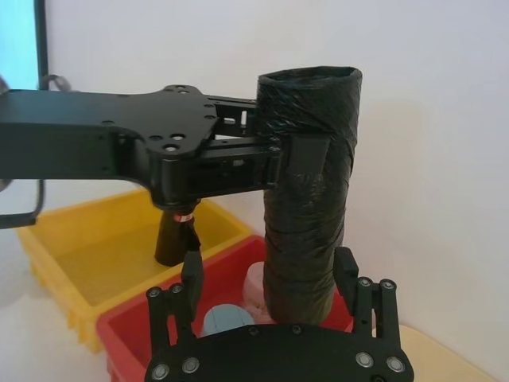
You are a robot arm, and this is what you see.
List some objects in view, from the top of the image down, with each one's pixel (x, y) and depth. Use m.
yellow plastic bin: [93, 258]; 0.426 m
pink roll: [253, 294]; 0.345 m
light blue roll: [221, 317]; 0.291 m
red plastic bin: [123, 330]; 0.296 m
beige round board: [431, 361]; 0.335 m

